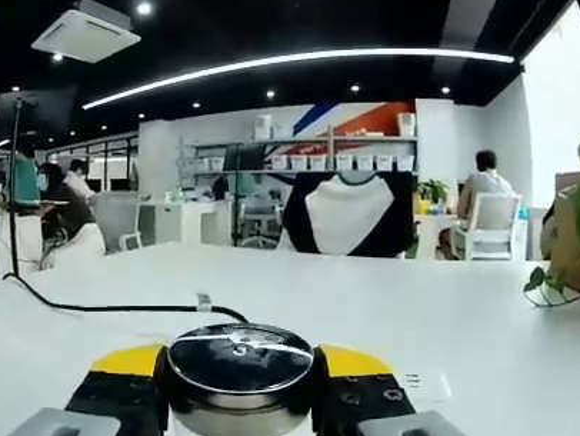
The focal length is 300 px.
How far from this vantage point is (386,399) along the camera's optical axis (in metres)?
0.071

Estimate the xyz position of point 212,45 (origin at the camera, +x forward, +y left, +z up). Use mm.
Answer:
(3442, 957, 2306)

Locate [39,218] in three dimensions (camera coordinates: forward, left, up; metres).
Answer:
(1.494, 1.644, -0.009)

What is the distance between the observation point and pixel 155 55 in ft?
11.326

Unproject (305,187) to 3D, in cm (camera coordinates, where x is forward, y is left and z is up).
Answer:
(107.1, -5.4, 10.6)

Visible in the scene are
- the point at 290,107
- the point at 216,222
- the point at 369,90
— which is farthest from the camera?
the point at 290,107

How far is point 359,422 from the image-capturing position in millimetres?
61

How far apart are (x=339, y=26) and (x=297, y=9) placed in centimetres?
62.5

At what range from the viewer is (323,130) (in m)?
5.040

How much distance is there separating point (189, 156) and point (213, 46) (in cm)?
239.0

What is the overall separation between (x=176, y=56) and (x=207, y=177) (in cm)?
238.3

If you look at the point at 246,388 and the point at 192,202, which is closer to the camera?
the point at 246,388

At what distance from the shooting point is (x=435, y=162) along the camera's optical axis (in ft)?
14.092

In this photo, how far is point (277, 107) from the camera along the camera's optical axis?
207.55 inches

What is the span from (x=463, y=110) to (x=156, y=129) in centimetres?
552.3

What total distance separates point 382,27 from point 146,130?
4461 mm

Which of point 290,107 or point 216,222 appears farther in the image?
point 290,107

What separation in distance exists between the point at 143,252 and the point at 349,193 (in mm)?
664

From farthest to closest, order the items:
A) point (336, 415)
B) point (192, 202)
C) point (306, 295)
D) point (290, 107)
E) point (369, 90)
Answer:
1. point (290, 107)
2. point (369, 90)
3. point (192, 202)
4. point (306, 295)
5. point (336, 415)

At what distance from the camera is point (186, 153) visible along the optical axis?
5360 mm

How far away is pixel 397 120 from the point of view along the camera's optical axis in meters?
4.460

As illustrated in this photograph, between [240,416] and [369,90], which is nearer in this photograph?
[240,416]

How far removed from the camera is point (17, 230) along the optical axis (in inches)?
52.12
